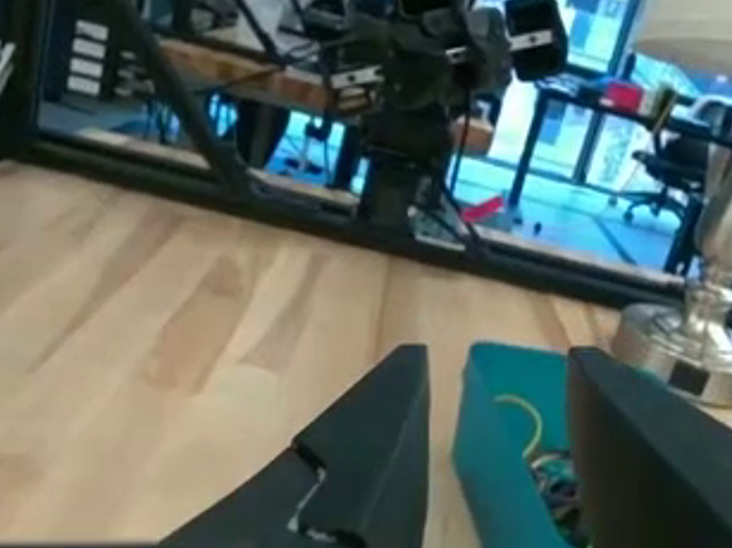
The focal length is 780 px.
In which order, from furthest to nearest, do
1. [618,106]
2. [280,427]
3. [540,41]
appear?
[618,106] → [540,41] → [280,427]

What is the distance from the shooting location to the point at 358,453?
2.90 inches

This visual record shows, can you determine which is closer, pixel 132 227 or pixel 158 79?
pixel 132 227

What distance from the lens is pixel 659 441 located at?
75 mm

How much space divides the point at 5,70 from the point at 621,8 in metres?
4.65

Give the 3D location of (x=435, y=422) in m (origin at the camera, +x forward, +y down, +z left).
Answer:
(0.488, 0.093, -0.044)

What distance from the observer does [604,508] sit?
8.9 centimetres

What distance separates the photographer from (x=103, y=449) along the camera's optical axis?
39.4 cm

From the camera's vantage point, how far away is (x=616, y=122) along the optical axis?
4704 millimetres

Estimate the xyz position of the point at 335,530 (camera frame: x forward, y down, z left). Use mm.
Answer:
(61, 20, 2)

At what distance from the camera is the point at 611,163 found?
4.76m

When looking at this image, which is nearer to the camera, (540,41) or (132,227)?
(540,41)

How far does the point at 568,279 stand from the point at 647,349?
0.16 meters

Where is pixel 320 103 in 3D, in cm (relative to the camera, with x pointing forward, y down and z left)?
(169.6, -37.0, 9.4)

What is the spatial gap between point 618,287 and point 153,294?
1.544 feet

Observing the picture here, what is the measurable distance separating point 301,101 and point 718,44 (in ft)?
4.08

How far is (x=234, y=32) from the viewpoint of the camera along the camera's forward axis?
216.0cm

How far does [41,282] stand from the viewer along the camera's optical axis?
0.55 metres

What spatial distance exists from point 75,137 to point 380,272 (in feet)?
1.14

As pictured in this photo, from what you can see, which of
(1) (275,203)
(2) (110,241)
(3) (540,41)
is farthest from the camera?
(1) (275,203)

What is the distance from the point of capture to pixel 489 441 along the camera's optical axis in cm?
38.1

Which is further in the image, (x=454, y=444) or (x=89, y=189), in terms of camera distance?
(x=89, y=189)

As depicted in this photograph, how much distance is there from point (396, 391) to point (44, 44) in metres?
0.74
